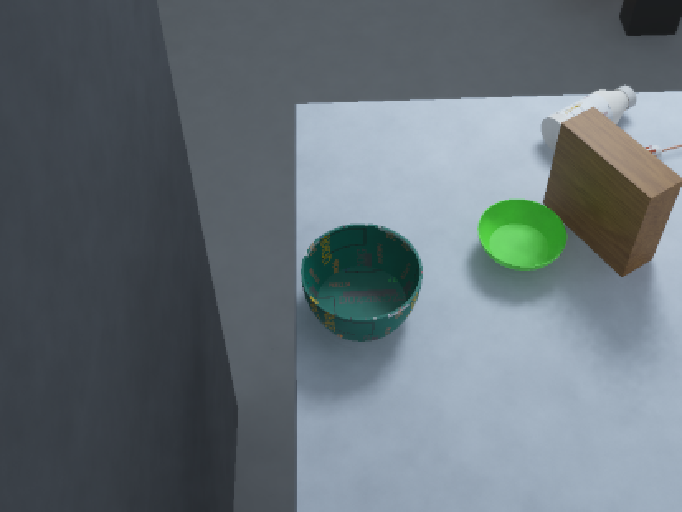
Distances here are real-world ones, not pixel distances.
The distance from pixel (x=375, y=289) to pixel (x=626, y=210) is 28.1 cm.
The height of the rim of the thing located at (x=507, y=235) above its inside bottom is 2.5 cm.
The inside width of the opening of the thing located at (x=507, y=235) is 9.7 cm.
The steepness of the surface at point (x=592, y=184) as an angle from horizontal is 90°.
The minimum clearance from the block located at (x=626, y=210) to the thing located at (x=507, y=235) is 2.2 cm.
